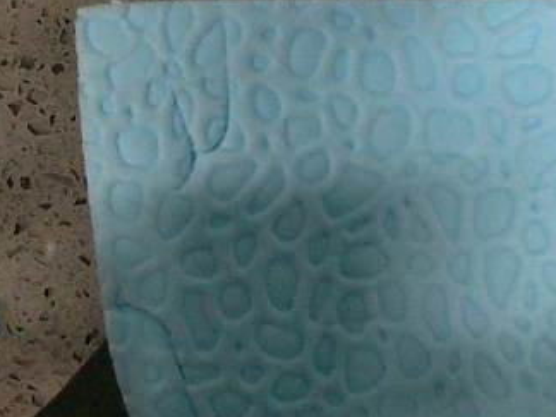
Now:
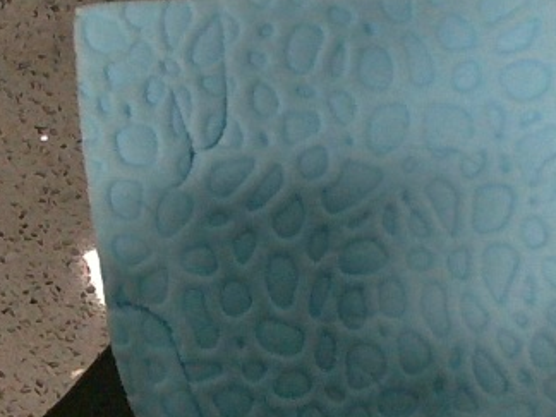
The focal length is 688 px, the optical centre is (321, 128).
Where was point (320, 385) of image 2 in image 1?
moved
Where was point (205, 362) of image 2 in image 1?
on the gripper
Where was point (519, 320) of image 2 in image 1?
moved
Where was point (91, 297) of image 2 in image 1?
out of view
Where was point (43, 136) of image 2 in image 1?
out of view
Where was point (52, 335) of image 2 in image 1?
out of view
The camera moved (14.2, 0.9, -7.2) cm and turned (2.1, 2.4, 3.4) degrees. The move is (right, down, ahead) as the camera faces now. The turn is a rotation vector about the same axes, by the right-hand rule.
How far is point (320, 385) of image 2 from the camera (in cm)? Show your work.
Same point in image 1: it moved, so can't triangulate
Depth ≈ 6.0 cm
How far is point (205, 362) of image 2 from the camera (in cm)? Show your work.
Same point in image 1: it moves with the camera, so can't triangulate
Depth ≈ 6.0 cm
